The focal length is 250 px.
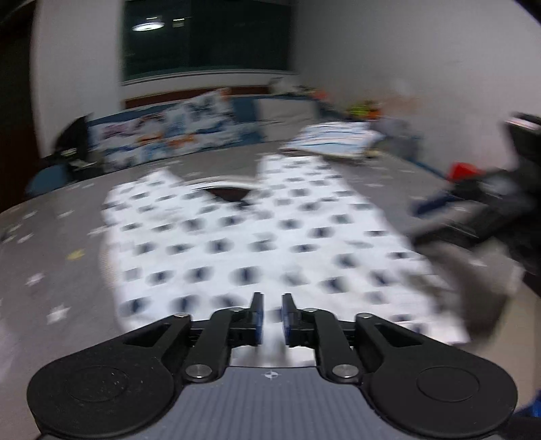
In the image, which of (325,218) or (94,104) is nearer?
(325,218)

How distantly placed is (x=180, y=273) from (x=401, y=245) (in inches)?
11.01

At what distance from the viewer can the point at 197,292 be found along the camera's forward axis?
234 millimetres

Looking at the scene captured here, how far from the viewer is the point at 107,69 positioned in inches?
52.86

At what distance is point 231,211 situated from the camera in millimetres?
361

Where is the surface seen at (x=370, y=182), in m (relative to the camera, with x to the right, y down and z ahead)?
(0.204, -0.112, 0.488)

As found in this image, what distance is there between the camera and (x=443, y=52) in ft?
3.815

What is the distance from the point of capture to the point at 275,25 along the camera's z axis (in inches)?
91.99

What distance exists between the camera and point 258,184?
0.452m

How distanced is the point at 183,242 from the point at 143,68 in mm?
2764

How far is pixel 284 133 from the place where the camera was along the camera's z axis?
2102 mm

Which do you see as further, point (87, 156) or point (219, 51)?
point (219, 51)

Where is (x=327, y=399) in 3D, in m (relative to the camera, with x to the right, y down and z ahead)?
(0.012, 0.036, 0.046)

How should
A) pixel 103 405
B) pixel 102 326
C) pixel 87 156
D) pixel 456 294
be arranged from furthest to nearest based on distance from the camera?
pixel 87 156 → pixel 456 294 → pixel 102 326 → pixel 103 405

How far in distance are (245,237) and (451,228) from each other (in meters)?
0.231

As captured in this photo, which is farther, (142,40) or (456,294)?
(142,40)

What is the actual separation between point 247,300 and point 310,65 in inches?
123.42

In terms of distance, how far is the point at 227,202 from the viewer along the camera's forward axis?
392 millimetres

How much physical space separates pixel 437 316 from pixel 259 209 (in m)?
0.278

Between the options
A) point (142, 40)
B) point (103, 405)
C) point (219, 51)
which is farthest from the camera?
point (219, 51)

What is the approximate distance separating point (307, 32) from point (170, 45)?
1616 mm

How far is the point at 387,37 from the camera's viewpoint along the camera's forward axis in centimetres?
151.6

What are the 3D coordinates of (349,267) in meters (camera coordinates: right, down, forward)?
(0.085, 0.035, 0.271)
